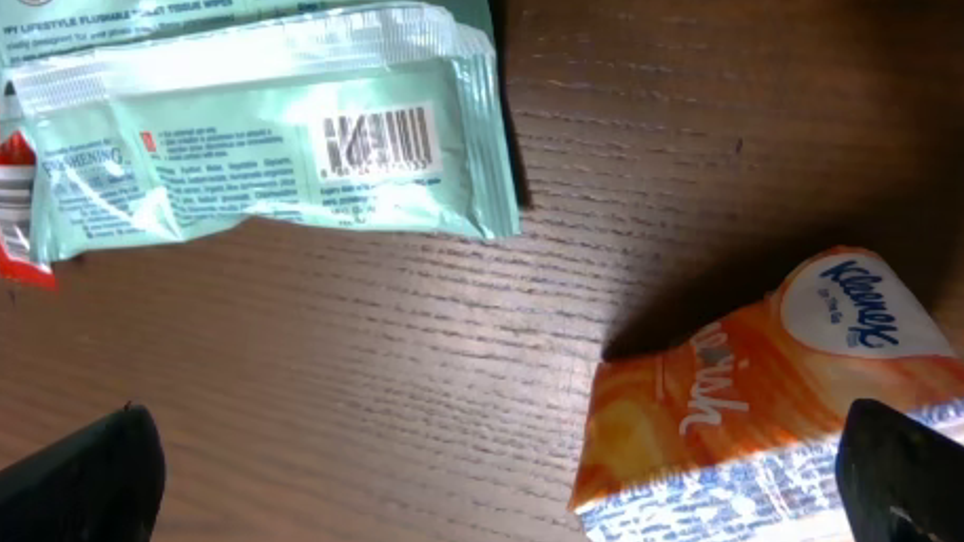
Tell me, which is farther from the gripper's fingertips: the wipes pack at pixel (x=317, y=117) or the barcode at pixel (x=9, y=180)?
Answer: The barcode.
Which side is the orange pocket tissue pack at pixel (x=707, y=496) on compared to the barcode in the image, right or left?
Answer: Right.
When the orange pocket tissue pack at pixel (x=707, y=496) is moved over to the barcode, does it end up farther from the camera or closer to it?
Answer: Farther.
